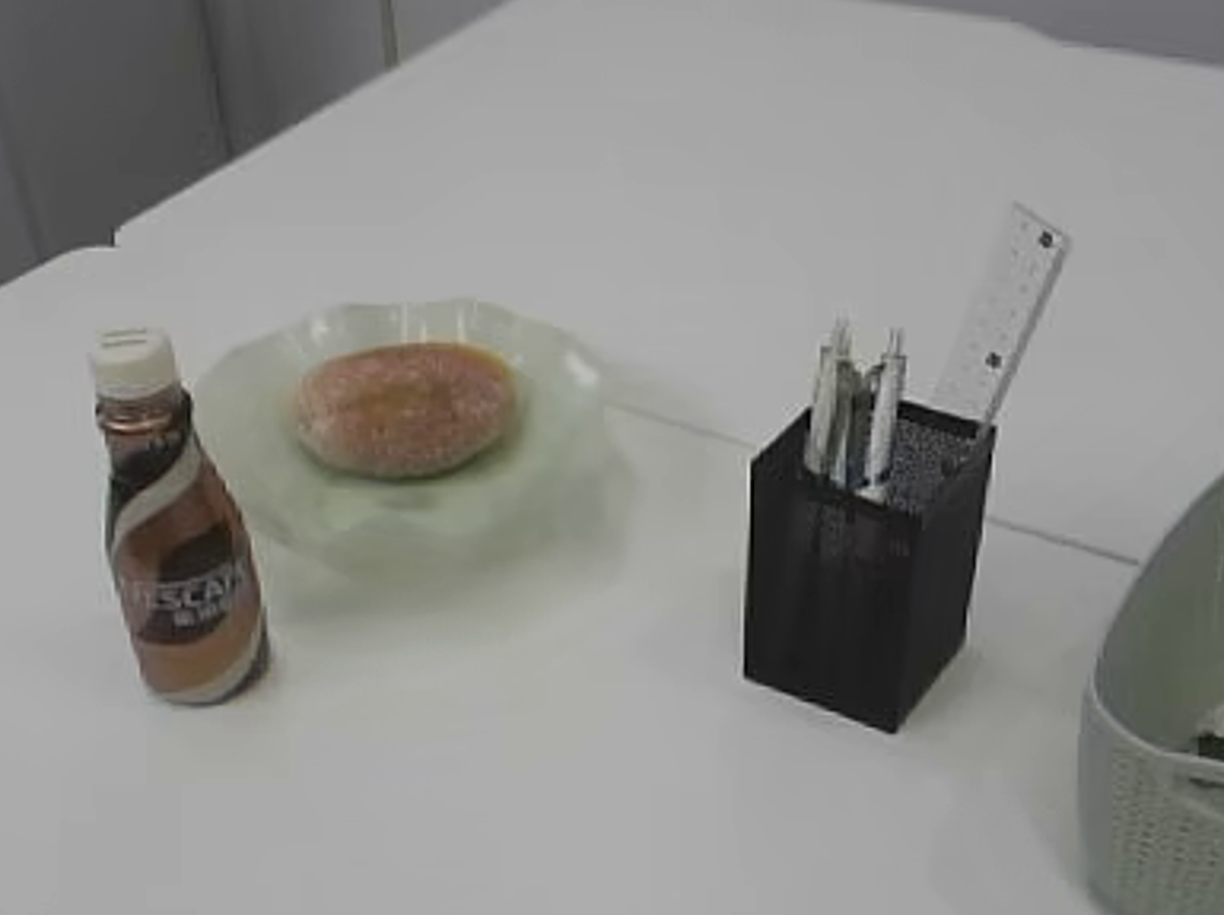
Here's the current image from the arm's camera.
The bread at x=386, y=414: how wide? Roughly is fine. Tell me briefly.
3 inches wide.
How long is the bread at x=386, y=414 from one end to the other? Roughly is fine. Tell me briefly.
4 inches.
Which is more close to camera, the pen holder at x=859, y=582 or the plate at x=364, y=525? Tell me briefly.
the pen holder
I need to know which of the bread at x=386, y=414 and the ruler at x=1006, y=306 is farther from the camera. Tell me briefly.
The bread.
